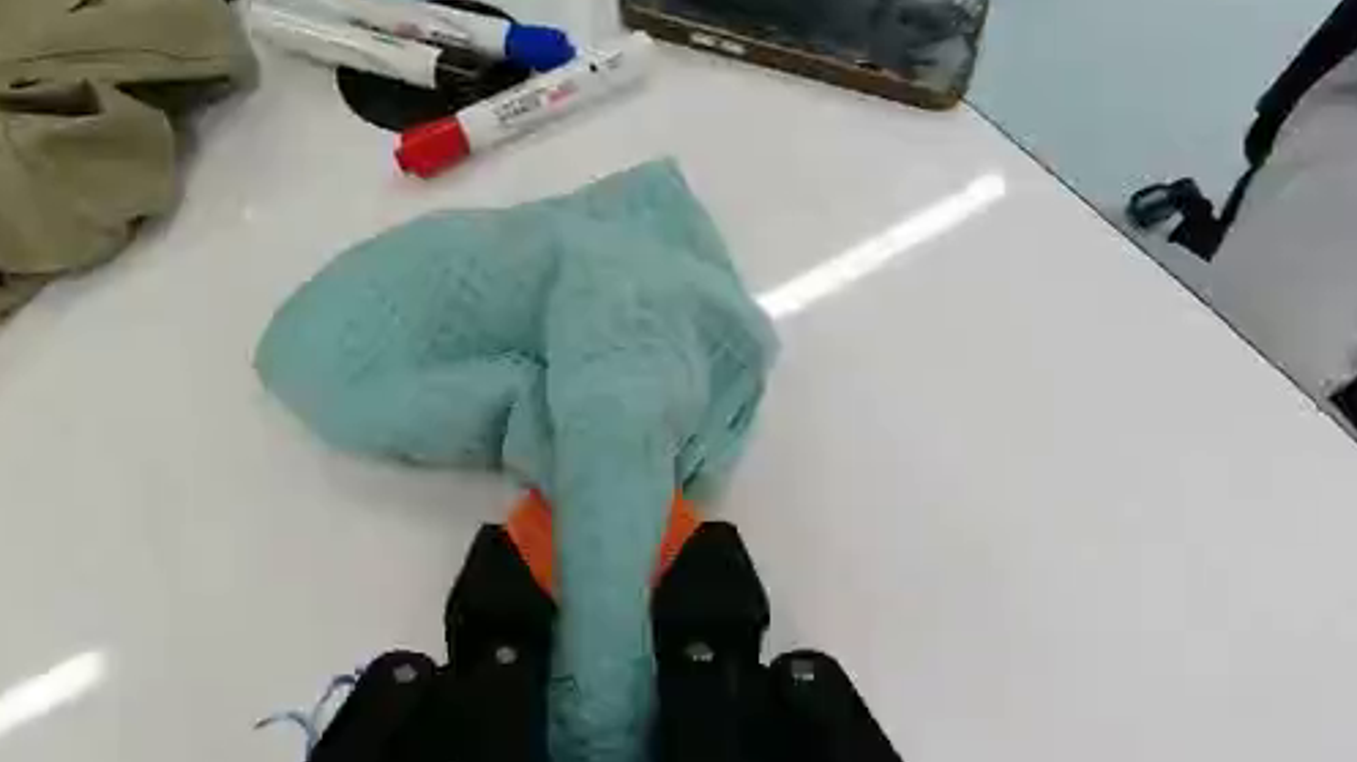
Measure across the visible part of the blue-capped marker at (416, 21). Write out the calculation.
Real size ≈ 12.0 cm
Endpoints: (319, 1), (575, 55)
Apparent size = √((575 - 319)² + (55 - 1)²) = 262 px
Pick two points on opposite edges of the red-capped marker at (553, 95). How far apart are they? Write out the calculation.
Real size ≈ 11.9 cm
Endpoints: (397, 162), (651, 54)
Apparent size = √((651 - 397)² + (162 - 54)²) = 276 px
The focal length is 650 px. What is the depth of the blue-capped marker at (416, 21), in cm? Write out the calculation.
Depth = focal length × real size / apparent size = 650 × 12.0 / 262 = 29.8 cm
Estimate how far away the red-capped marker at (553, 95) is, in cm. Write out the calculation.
Depth = focal length × real size / apparent size = 650 × 11.9 / 276 = 28.0 cm
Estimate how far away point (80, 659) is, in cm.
19.3
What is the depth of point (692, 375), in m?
0.148
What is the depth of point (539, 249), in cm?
16.7
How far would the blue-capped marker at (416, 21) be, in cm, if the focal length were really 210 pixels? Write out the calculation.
Depth = focal length × real size / apparent size = 210 × 12.0 / 262 = 9.6 cm
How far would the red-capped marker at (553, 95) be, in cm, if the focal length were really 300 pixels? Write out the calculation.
Depth = focal length × real size / apparent size = 300 × 11.9 / 276 = 12.9 cm
